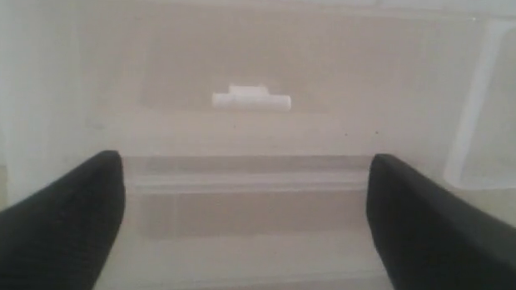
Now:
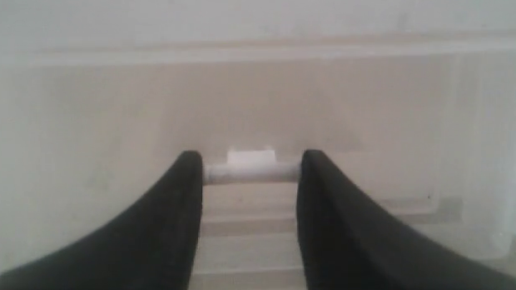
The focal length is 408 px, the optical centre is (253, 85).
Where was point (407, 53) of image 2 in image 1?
[383, 22]
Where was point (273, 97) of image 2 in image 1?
[268, 51]
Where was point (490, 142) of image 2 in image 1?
[437, 104]
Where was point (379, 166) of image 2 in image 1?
[347, 119]
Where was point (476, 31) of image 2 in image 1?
[438, 8]
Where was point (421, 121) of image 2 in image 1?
[386, 82]
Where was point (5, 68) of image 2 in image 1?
[29, 1]
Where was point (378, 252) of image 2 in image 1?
on the gripper
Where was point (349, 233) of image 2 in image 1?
on the gripper
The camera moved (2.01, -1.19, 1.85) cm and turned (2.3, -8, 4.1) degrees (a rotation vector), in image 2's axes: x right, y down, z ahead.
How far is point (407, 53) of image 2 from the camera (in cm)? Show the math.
Same point in image 1: (383, 22)
Lens distortion: small
Without the rotation = (383, 22) rotated by (-2.3, 8, -4.1) degrees = (443, 24)
Parallax in x = 443 − 407 = 36 px
Pixels from centre = 443 − 253 = 190 px
Depth = (focal length × move right − pixels from centre × move ahead) ÷ parallax = (408 × 2.01 − 190 × 1.85) ÷ 36 = (820.08 − 351.5) ÷ 36 = 468.58 ÷ 36 = 13.0 cm
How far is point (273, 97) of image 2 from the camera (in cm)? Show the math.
Same point in image 1: (268, 51)
Lens distortion: small
Without the rotation = (268, 51) rotated by (-2.3, 8, -4.1) degrees = (324, 64)
Parallax in x = 324 − 273 = 51 px
Pixels from centre = 324 − 253 = 71 px
Depth = (focal length × move right − pixels from centre × move ahead) ÷ parallax = (408 × 2.01 − 71 × 1.85) ÷ 51 = (820.08 − 131.35) ÷ 51 = 688.73 ÷ 51 = 13.5 cm
